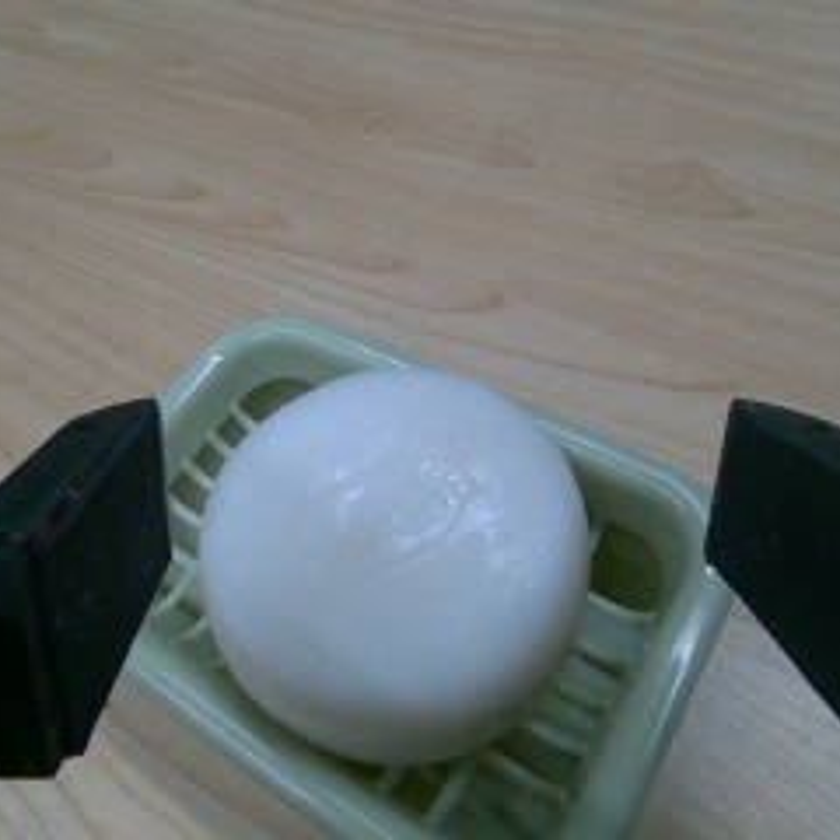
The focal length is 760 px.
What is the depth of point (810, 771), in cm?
13.7
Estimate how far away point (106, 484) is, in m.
0.078
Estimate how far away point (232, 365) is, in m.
0.176
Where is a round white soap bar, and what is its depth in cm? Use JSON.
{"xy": [390, 537], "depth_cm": 11.9}
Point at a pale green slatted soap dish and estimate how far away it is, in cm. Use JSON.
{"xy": [554, 782], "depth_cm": 12.7}
